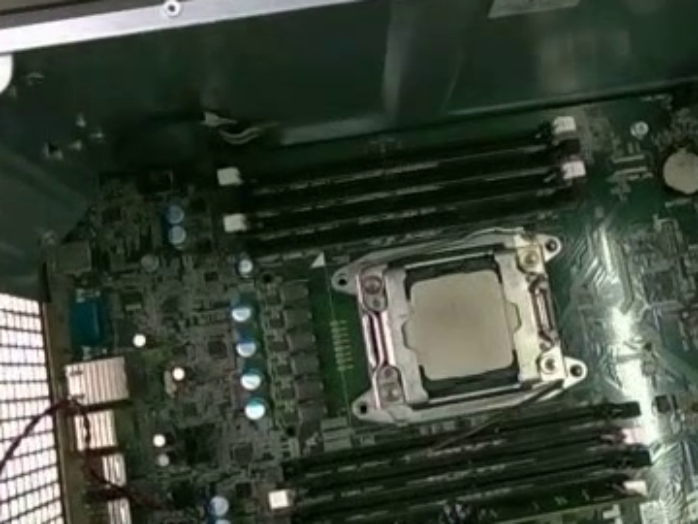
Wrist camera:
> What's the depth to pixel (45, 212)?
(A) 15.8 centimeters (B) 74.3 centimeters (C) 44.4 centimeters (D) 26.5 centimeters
(D) 26.5 centimeters
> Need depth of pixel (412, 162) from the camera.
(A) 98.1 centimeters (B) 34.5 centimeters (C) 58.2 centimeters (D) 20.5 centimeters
(B) 34.5 centimeters
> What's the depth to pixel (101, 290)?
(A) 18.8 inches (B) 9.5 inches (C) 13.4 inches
(C) 13.4 inches
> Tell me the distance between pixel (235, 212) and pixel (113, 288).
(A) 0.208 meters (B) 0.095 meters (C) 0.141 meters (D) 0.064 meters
(D) 0.064 meters
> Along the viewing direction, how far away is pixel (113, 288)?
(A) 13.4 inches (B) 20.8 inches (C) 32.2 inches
(A) 13.4 inches
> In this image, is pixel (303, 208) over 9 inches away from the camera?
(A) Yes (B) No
(A) Yes
